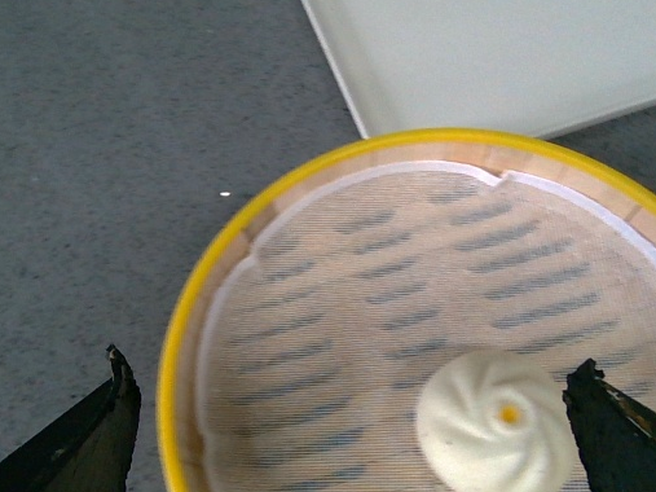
Of the spot at (364, 104) and the spot at (132, 298), the camera is closer to the spot at (132, 298).
Of the spot at (520, 452) and the spot at (384, 343), the camera is closer to the spot at (520, 452).
Of the spot at (443, 150) and the spot at (150, 153), the camera is closer to the spot at (443, 150).
The spot at (443, 150) lies at a distance from the spot at (132, 298) of about 18.2 cm.
The z-distance from the camera to the spot at (309, 376) is 22.2 cm.
The straight-line distance between the spot at (309, 376) and the spot at (150, 153) is 19.6 cm.
